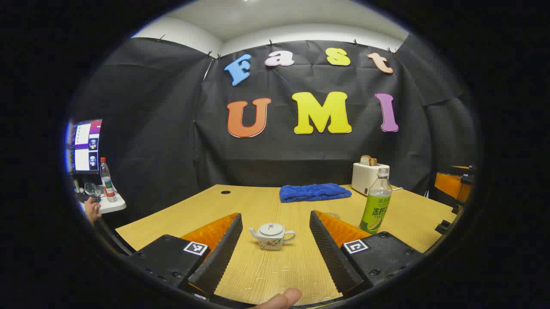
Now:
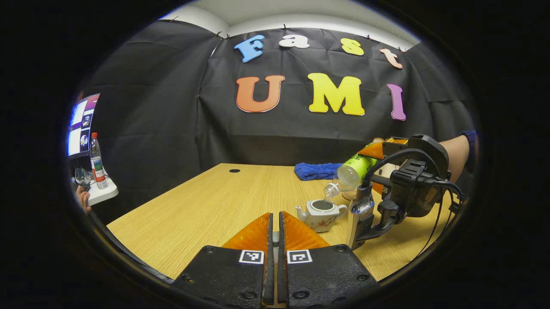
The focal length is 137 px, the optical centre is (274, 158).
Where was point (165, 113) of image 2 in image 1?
[164, 139]
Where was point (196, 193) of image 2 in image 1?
[188, 212]
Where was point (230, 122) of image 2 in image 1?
[223, 147]
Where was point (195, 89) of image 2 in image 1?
[190, 115]
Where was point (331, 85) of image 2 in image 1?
[315, 103]
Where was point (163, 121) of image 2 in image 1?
[163, 147]
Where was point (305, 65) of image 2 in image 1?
[290, 84]
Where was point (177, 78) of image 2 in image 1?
[172, 106]
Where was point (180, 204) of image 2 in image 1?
[174, 220]
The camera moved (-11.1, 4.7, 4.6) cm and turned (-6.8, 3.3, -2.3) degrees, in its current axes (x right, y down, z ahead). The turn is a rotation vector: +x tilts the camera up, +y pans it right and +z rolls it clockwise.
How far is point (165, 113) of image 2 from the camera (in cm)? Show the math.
Same point in image 1: (164, 139)
Lens distortion: too large to triangulate
Estimated depth ~ 52.8 cm
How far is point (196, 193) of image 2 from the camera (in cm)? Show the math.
Same point in image 1: (188, 212)
Lens distortion: too large to triangulate
Estimated depth ~ 35.7 cm
